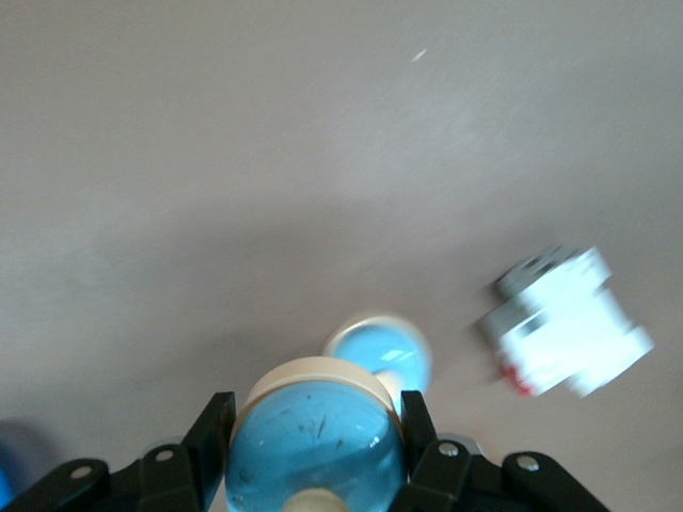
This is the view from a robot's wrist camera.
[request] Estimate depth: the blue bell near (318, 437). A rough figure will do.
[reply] 0.12 m
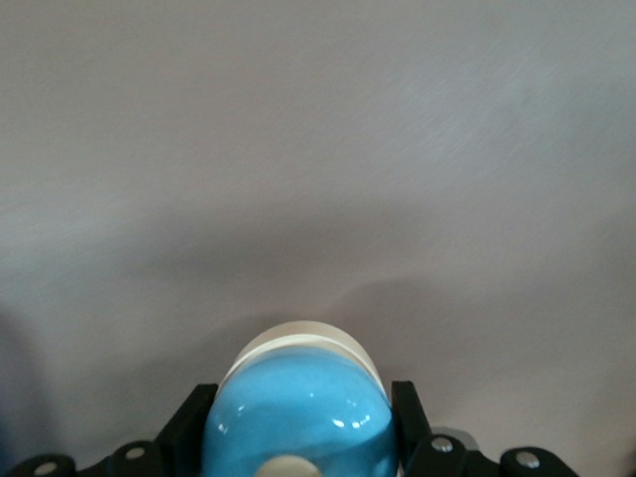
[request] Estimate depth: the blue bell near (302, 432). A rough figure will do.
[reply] 0.11 m
